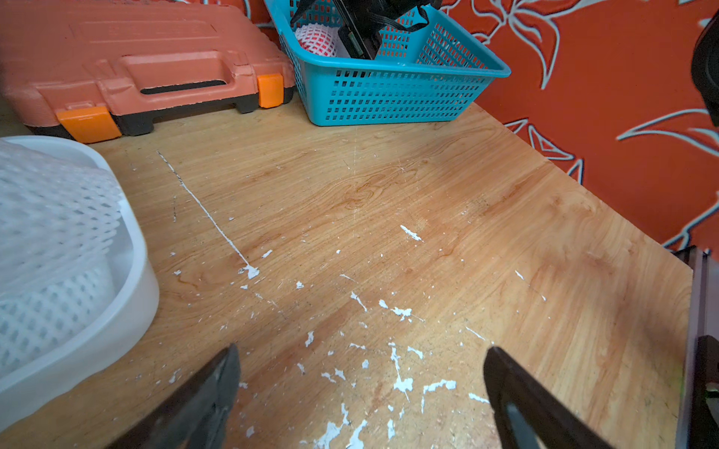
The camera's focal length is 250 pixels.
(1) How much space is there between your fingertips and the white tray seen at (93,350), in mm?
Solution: Close to 154 mm.
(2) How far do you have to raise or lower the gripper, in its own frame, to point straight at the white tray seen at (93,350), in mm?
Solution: The up/down move of the end effector in its own frame that lines it up with the white tray seen at (93,350) is 34 mm down.
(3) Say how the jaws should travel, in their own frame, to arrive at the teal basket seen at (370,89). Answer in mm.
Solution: Move 9 mm to the right, 78 mm up and 303 mm forward.
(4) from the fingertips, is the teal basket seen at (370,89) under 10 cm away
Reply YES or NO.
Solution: NO
